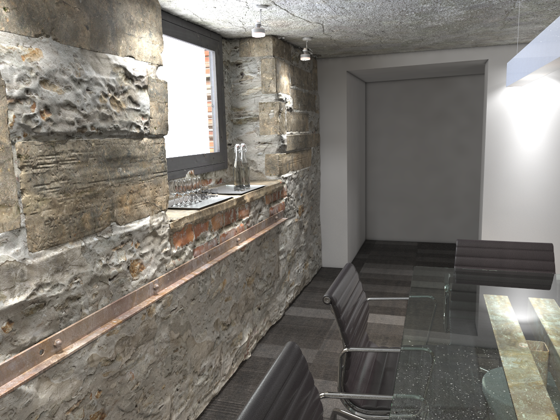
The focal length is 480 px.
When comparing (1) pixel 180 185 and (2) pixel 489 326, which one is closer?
(2) pixel 489 326

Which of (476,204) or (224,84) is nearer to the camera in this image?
(224,84)

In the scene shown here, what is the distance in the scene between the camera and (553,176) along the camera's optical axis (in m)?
4.38

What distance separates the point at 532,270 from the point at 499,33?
218 centimetres

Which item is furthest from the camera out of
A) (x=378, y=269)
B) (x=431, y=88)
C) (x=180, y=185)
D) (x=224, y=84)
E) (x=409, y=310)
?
(x=431, y=88)

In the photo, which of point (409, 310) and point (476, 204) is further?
point (476, 204)

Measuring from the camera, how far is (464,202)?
234 inches

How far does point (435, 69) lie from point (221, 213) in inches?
131

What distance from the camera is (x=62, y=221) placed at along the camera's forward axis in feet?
5.13

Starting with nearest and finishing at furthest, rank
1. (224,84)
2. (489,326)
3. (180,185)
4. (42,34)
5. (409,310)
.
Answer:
(42,34)
(489,326)
(409,310)
(180,185)
(224,84)

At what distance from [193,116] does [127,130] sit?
1383mm

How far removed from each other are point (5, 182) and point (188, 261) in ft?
3.48

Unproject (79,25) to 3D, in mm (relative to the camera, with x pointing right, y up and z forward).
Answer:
(-668, 615, 1617)

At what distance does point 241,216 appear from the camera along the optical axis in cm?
298

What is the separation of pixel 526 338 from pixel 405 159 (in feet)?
14.9

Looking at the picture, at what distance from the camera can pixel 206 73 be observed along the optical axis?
11.1 feet

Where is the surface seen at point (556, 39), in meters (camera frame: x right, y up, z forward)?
(0.77, 0.48, 1.36)

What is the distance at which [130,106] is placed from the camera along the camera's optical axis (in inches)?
74.0

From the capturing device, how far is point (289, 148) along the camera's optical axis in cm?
393

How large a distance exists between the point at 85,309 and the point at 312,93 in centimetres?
346

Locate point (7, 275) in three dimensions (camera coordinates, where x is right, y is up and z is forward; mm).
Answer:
(-764, -185, 1359)

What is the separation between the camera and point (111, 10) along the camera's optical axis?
1.77 m

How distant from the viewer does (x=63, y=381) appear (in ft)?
5.26
